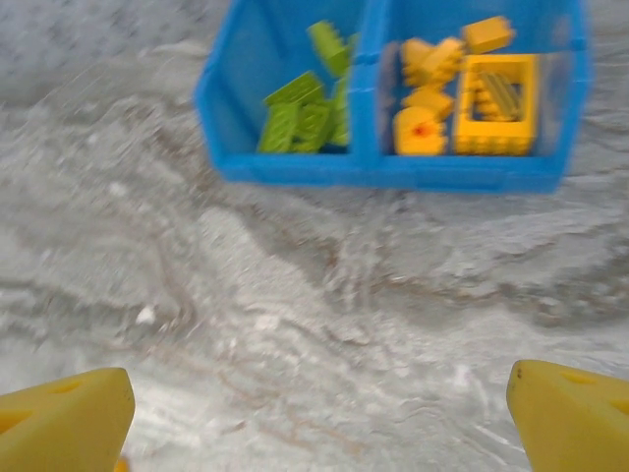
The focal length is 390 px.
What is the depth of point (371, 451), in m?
0.29
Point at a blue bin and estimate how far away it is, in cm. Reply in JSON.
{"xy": [262, 49], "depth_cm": 43.0}
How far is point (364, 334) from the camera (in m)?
0.33
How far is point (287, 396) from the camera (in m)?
0.32
